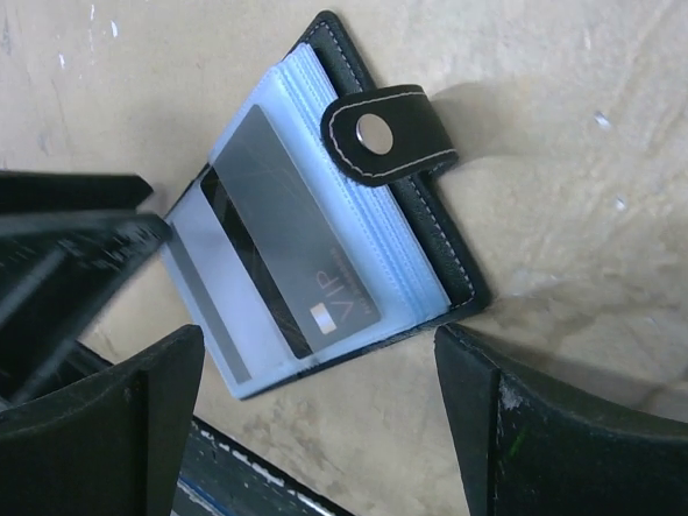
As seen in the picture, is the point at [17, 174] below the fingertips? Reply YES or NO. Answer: NO.
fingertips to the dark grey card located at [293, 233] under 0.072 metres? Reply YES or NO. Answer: YES.
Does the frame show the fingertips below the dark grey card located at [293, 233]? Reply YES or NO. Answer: YES.
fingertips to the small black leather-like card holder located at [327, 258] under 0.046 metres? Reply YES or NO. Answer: YES.
